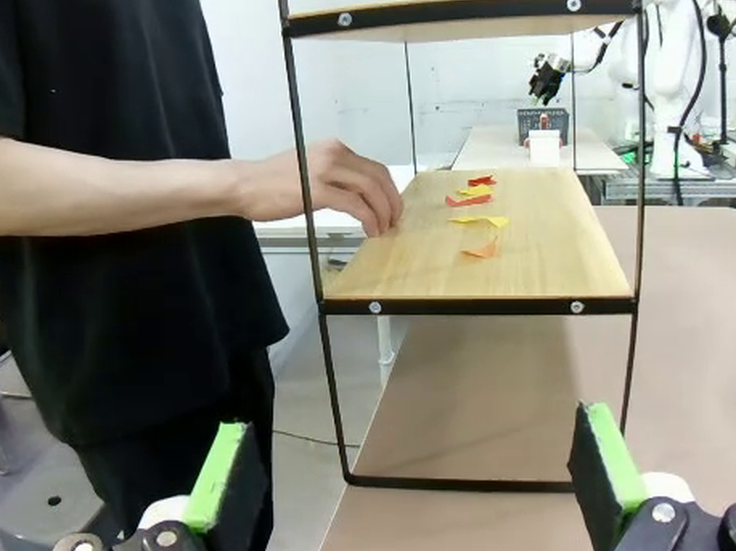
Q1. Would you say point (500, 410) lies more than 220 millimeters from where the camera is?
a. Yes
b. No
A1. a

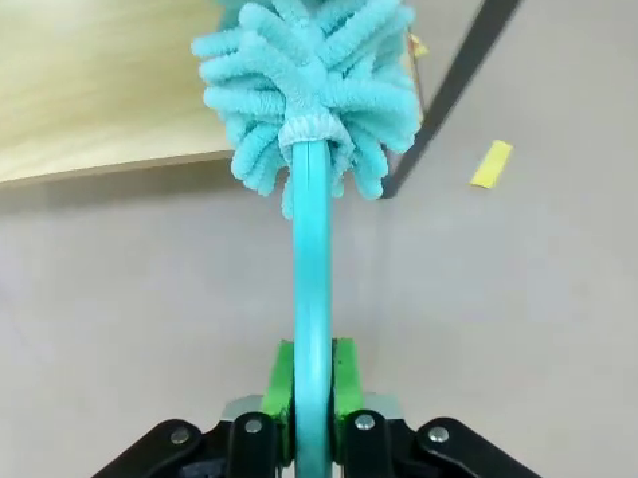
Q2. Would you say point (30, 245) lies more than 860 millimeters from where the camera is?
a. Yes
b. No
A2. b

